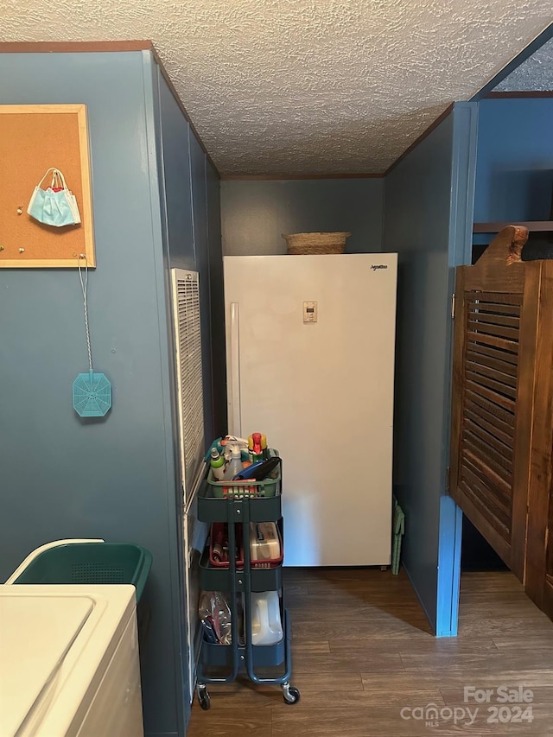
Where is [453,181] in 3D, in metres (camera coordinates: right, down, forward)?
(0.67, -0.70, 1.93)

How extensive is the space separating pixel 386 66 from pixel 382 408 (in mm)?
1503

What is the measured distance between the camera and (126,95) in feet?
4.63

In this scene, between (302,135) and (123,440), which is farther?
(302,135)

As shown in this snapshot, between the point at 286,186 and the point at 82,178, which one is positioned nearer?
the point at 82,178

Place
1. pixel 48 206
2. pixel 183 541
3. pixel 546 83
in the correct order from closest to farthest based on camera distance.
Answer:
pixel 48 206
pixel 183 541
pixel 546 83

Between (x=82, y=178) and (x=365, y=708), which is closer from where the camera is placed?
(x=82, y=178)

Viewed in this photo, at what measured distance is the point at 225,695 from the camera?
1.94 m

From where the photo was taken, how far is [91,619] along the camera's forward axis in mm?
1080

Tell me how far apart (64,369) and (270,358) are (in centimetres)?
114

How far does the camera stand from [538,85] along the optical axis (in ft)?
7.07

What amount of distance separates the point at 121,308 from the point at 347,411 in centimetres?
136

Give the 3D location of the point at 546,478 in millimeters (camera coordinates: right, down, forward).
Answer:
(665, 270, 1264)

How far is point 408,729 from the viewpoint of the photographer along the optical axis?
1.76m

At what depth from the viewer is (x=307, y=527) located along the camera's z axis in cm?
264

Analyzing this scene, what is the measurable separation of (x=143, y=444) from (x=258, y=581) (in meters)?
0.67

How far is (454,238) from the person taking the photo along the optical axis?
77.9 inches

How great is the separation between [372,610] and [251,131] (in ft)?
7.22

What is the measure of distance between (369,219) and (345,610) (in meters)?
2.14

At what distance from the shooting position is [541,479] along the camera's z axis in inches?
50.7

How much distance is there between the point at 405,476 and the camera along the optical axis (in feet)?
8.82

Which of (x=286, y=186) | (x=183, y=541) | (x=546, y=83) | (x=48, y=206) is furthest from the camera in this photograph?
(x=286, y=186)

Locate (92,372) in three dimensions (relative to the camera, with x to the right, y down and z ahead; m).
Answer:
(-0.55, 0.01, 1.54)
